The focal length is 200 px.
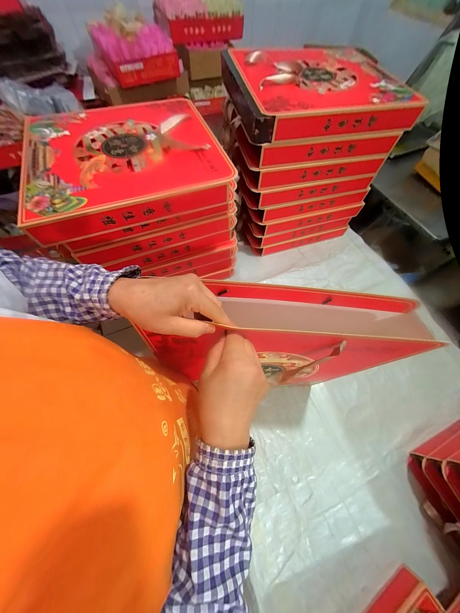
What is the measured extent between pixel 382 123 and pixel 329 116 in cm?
16.1

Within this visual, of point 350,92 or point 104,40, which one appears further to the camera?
point 104,40

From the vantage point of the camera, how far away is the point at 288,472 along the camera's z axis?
549 millimetres

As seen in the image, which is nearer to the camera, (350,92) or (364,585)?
(364,585)

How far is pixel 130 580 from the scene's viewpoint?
0.133 meters

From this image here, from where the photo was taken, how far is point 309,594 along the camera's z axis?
447 mm

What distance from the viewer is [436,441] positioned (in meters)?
0.567

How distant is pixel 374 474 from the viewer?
547 mm

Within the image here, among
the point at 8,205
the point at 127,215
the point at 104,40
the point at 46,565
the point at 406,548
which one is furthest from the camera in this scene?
the point at 8,205

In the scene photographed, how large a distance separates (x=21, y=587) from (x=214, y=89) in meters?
1.965

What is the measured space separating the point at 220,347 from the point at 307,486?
0.570 meters

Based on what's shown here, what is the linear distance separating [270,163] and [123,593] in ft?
2.520

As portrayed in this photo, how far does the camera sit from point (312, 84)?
54.8 cm

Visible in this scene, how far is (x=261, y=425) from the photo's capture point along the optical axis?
23.96 inches

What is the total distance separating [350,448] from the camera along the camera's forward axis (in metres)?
0.568

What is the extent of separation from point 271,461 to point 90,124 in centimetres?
107.6

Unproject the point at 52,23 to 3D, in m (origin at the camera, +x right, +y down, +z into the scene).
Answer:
(-0.896, -1.428, 0.989)

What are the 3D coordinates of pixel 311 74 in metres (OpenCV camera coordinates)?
(0.234, -0.668, 0.566)

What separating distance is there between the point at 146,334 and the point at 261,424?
1.652 ft

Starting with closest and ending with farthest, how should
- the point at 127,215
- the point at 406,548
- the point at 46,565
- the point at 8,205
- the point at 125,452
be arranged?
the point at 46,565, the point at 125,452, the point at 127,215, the point at 406,548, the point at 8,205

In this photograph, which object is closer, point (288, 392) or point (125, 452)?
point (125, 452)

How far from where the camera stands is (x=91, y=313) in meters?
0.240

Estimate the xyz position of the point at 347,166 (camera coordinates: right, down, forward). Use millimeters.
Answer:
(369, -441, 617)
